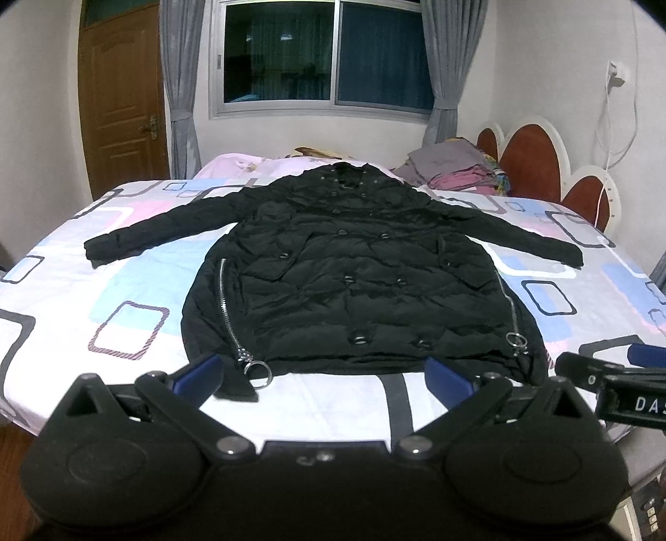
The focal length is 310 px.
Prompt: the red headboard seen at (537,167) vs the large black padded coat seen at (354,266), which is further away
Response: The red headboard is farther.

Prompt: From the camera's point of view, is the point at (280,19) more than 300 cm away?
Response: no

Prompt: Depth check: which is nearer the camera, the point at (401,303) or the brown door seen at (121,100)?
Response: Pretty sure it's the point at (401,303).

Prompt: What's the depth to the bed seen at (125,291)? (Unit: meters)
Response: I'd say 0.437 m.

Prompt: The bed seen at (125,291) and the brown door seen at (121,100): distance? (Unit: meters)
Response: Somewhere around 2.152 m.

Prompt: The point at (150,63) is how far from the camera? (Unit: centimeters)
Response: Estimated at 148.0 cm.

